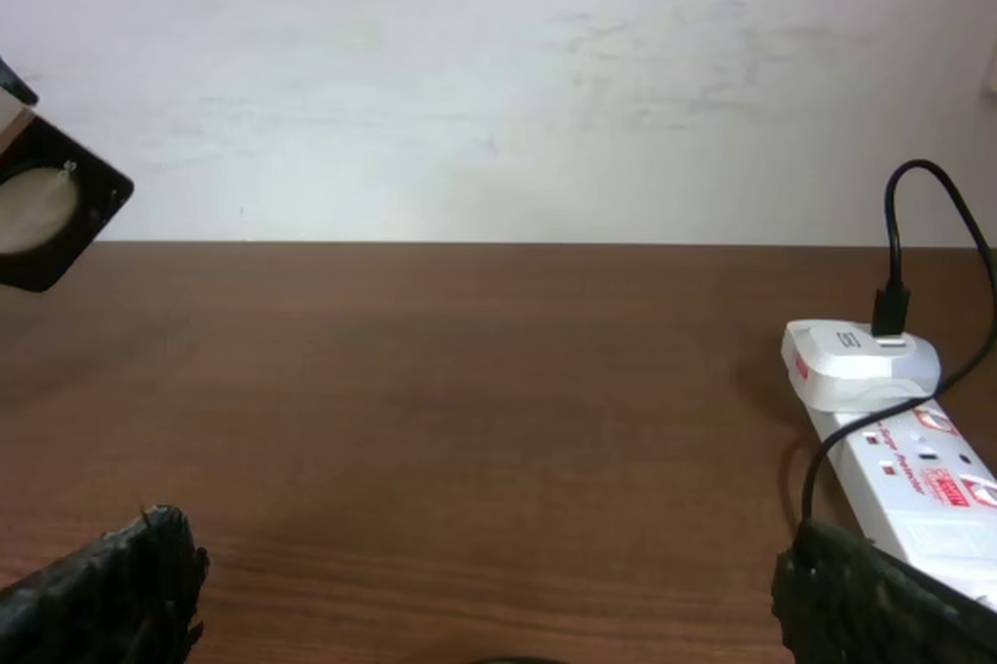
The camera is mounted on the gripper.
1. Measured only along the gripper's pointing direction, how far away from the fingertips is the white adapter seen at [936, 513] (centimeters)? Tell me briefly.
About 14.3 cm, forward only.
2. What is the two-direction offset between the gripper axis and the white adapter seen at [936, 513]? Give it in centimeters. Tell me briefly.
Move 19.5 cm to the right and 12.2 cm down.
